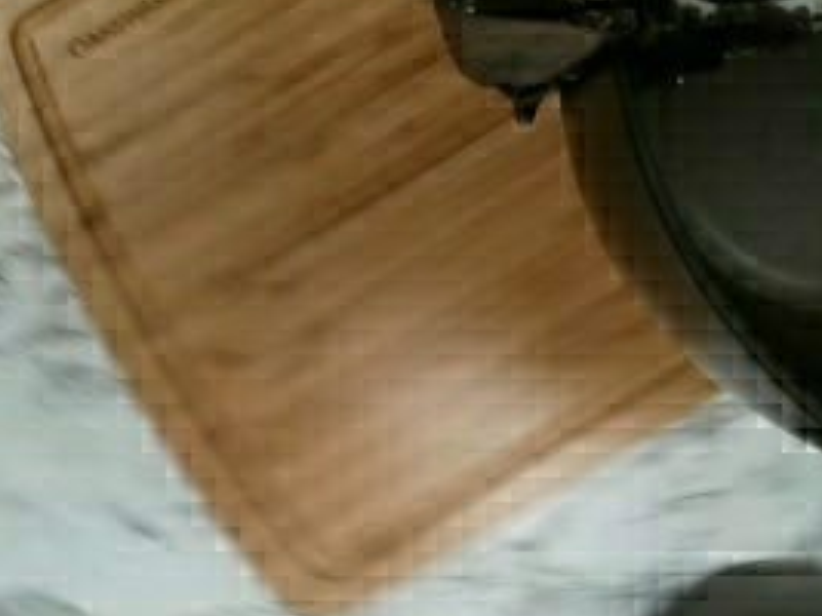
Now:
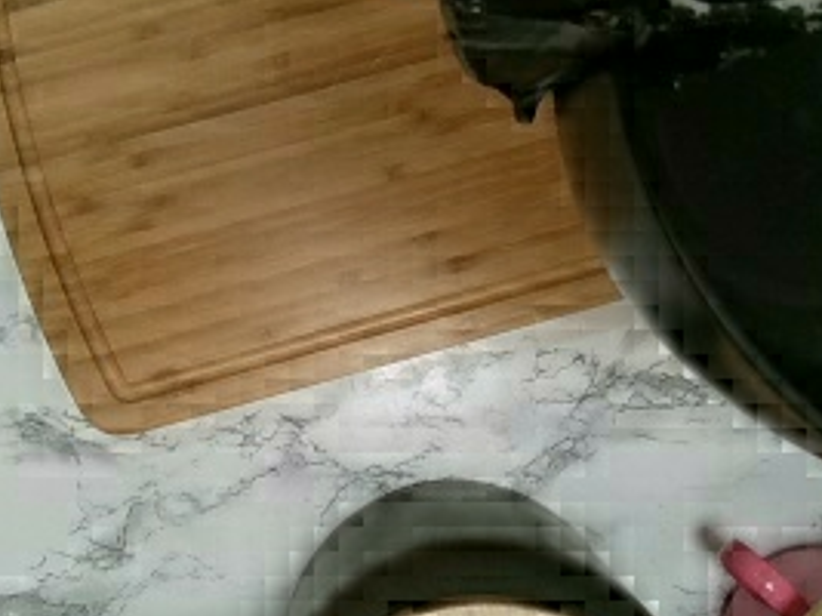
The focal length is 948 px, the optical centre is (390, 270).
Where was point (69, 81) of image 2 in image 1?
[172, 225]
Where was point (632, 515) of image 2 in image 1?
out of view
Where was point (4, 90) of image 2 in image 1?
[107, 258]
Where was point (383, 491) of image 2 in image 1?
[661, 603]
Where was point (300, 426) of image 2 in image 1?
[540, 552]
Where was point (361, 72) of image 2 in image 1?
[498, 124]
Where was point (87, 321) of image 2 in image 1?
[259, 495]
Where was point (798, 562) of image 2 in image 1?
out of view
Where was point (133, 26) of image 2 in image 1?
[228, 143]
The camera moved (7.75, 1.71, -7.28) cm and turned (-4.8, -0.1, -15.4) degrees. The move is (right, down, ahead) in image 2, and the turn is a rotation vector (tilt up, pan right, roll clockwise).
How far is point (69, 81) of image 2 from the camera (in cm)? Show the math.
In image 1: (172, 225)
Lens distortion: small
Corrected for the turn = (172, 225) rotated by (4.8, 0.1, 15.4) degrees = (202, 89)
Shift in x = 202 - 69 = 133 px
Pixels from centre = 202 - 390 = -188 px
Depth = (focal length * move right - pixels from centre * move ahead) / shift = (948 * 7.75 - (-188) * (-7.28)) / 133 = (7347 - 1368.64) / 133 = 5978.36 / 133 = 45.0 cm
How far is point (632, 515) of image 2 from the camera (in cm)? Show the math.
In image 1: out of view, so can't triangulate
Depth: about 46.6 cm
